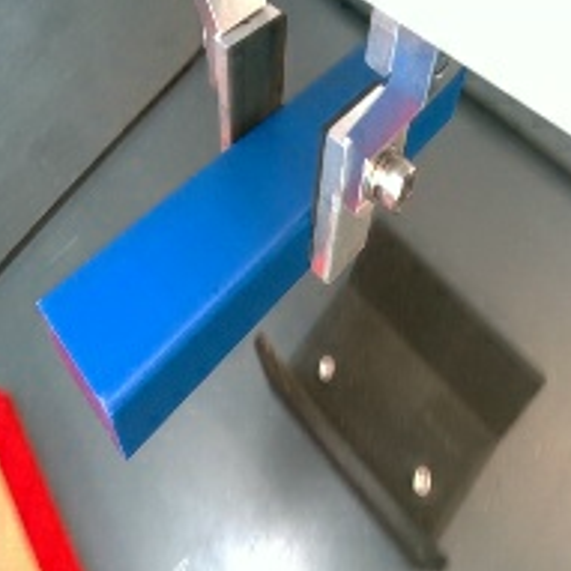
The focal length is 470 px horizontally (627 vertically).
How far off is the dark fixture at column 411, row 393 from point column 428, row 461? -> 33 mm.
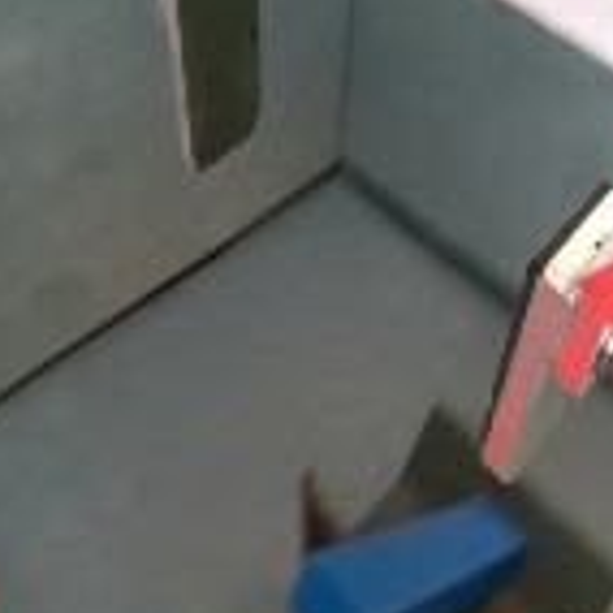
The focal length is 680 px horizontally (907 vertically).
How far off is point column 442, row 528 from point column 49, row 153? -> 319 mm.
